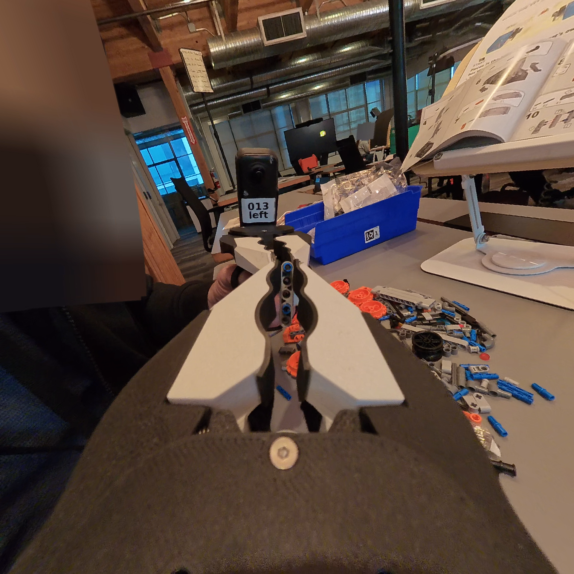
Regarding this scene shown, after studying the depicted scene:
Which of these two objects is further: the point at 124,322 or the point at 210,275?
the point at 210,275

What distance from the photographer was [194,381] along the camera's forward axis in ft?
0.222

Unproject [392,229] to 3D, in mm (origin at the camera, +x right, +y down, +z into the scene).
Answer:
(253, -139, 580)

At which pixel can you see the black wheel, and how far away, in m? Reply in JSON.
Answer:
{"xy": [428, 341], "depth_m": 0.269}

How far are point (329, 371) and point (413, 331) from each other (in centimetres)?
27.7

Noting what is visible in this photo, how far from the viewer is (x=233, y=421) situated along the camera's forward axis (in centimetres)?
5.8

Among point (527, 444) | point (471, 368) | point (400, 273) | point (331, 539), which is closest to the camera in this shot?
point (331, 539)

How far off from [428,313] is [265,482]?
33.7cm

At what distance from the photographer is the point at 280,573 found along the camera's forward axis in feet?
0.119

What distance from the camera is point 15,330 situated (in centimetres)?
18.9

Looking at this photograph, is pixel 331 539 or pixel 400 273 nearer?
pixel 331 539

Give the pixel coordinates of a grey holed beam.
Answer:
(281, 290)

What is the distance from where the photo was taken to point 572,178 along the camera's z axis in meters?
1.825

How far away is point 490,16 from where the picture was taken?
4.937 metres

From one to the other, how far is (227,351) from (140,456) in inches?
1.26

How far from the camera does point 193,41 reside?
3.972 m

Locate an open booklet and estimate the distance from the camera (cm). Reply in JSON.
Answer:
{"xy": [503, 84], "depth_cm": 29.9}

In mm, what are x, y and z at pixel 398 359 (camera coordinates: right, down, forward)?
(35, 23, 75)

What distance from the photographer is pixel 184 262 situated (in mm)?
3871

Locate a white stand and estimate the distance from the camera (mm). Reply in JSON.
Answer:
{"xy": [497, 264], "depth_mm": 371}

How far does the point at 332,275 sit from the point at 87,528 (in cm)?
48.9
